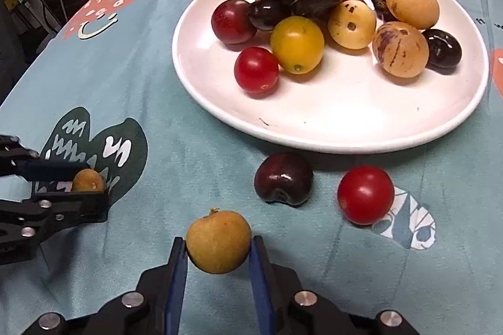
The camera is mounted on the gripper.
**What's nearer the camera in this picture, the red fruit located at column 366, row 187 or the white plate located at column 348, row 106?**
The red fruit.

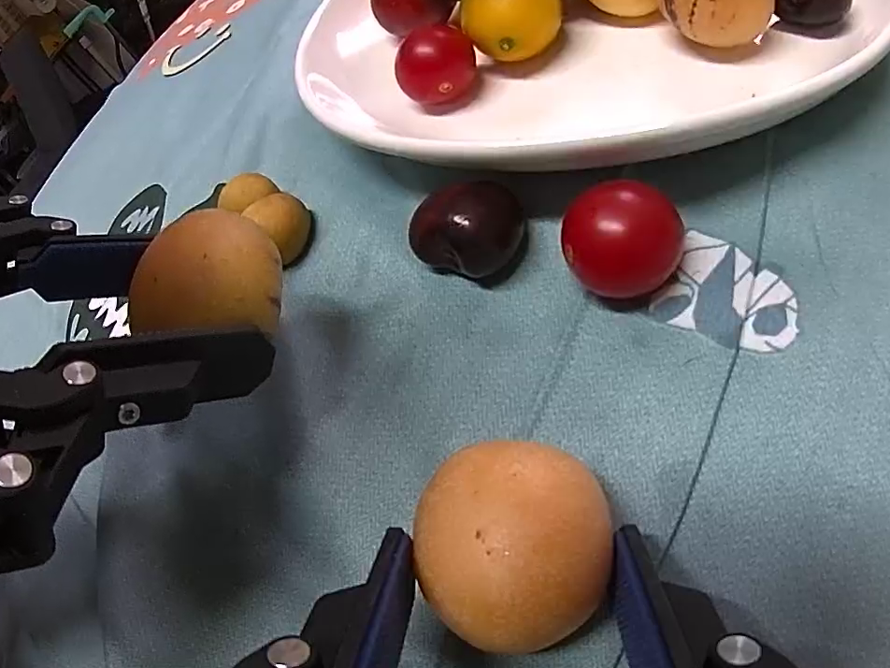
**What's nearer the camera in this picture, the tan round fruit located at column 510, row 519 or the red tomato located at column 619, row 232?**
The tan round fruit.

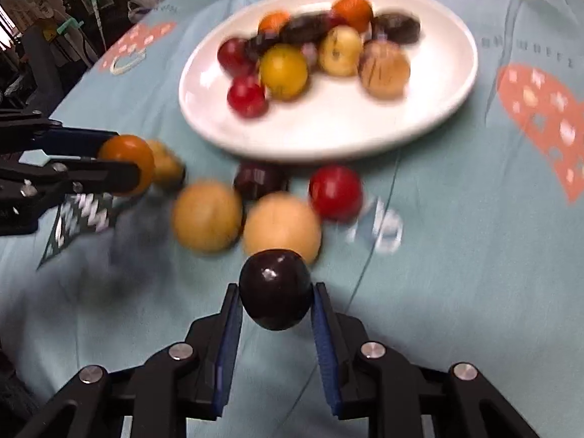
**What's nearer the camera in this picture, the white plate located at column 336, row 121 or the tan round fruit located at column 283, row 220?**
The tan round fruit.

